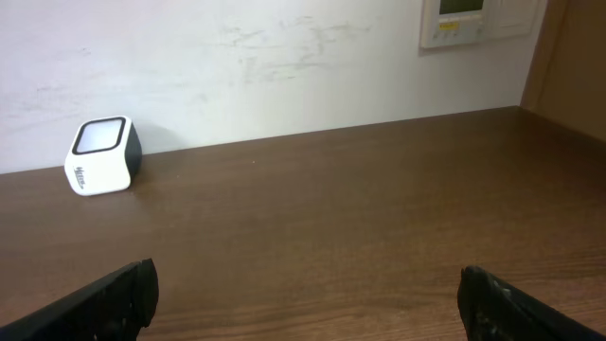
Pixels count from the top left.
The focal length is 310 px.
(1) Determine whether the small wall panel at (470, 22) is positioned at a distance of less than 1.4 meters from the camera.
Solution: yes
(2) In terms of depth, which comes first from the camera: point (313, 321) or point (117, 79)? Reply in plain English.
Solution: The closer one is point (313, 321).
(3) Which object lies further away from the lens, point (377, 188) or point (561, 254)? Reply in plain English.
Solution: Looks like point (377, 188).
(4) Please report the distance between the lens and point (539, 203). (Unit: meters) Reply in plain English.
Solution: That's 0.382 meters.
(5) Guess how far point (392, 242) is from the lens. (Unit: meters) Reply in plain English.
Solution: It's roughly 0.344 meters from the lens.
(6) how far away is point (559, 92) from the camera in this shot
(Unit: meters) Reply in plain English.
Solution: Roughly 0.587 meters.
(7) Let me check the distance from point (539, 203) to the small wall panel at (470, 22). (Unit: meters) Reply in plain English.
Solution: It's about 0.375 meters.
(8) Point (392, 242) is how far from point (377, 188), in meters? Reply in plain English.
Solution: Roughly 0.112 meters in a straight line.
